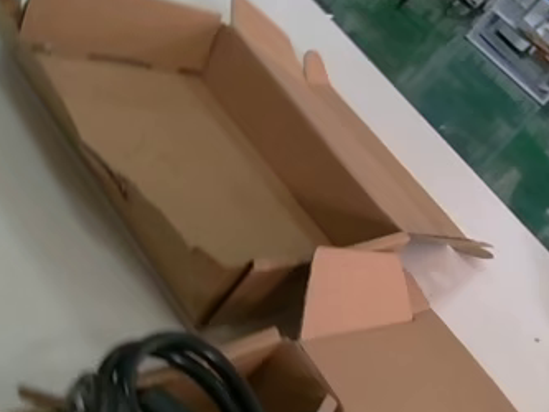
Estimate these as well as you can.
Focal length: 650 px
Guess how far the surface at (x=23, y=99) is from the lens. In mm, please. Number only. 407
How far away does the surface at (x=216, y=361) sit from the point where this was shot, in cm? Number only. 23.0
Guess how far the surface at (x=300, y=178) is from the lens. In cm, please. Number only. 50.4
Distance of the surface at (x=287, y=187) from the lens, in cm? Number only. 50.9
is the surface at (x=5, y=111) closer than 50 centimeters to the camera yes
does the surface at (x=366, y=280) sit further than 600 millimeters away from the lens no
